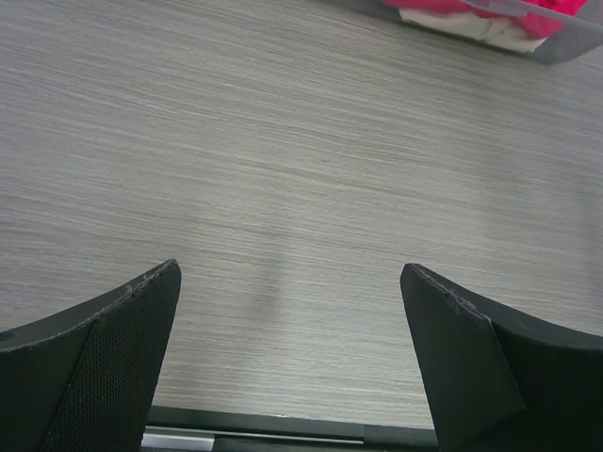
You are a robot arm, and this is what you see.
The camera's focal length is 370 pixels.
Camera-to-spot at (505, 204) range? It's roughly 0.417 meters from the lens.
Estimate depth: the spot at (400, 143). Close to 0.405 meters.
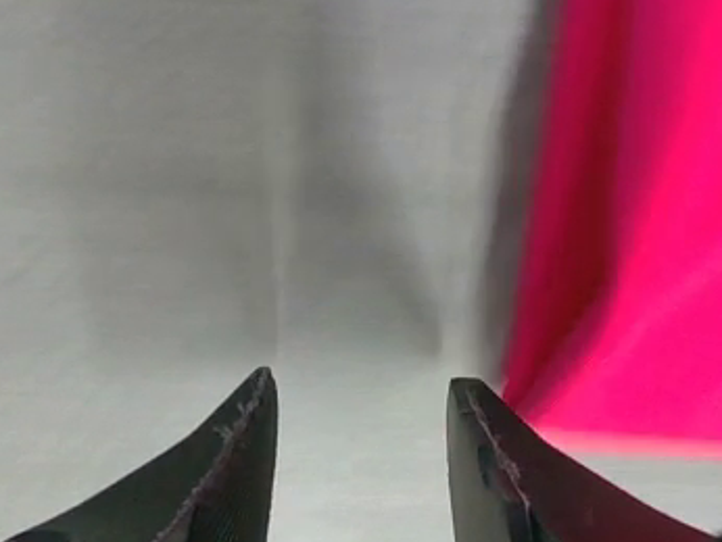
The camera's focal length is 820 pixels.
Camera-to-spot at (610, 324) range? It's roughly 0.153 meters from the lens.
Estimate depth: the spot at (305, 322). Close to 0.152 meters.
